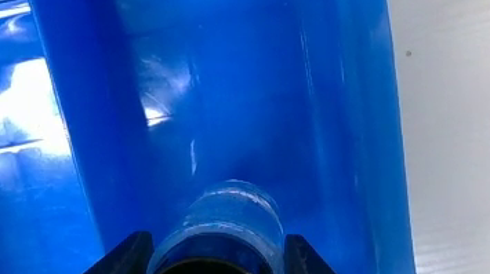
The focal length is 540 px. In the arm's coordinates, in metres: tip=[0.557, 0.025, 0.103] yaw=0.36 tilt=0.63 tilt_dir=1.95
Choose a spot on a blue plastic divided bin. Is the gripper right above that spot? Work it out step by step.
Blue plastic divided bin: pixel (20, 86)
Going straight down, the gripper lands at: (217, 244)
Offset right in the image: about -0.081 m
Offset up in the image: about 0.037 m
Image right, in the arm's axes = (cos(yaw), sin(yaw)) = (cos(0.36), sin(0.36)) = (0.936, 0.352)
Image up, in the arm's axes = (-sin(yaw), cos(yaw)) = (-0.352, 0.936)
Move = offset right * image right + offset up * image up = -0.081 * (0.936, 0.352) + 0.037 * (-0.352, 0.936) = (-0.089, 0.006) m
Goal = tip + move = (0.557, 0.025) + (-0.089, 0.006) = (0.468, 0.031) m
Length of the move = sqrt((-0.089)^2 + 0.006^2) = 0.089 m
Lined up (within 0.02 m)? 0.089 >= 0.02, so no
